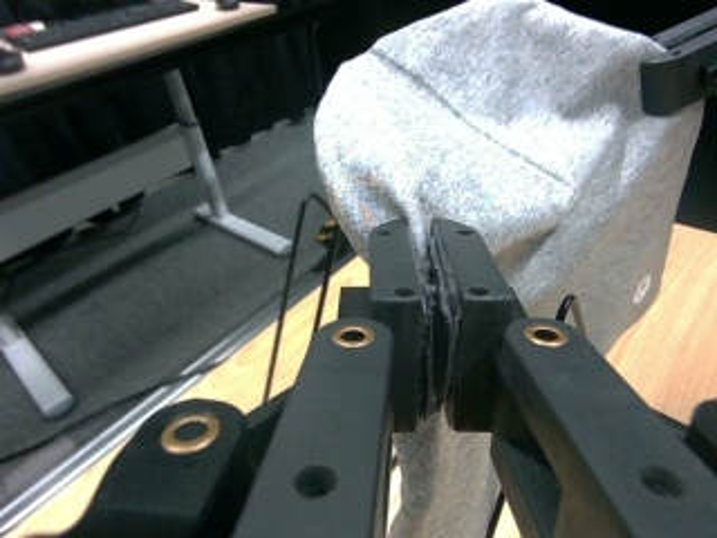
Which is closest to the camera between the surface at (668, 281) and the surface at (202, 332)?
surface at (668, 281)
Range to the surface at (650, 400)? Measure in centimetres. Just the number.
33.9
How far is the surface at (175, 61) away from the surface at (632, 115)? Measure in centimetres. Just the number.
101.5
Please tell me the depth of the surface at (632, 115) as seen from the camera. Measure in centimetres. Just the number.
18.7
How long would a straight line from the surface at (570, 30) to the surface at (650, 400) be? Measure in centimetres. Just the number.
28.1
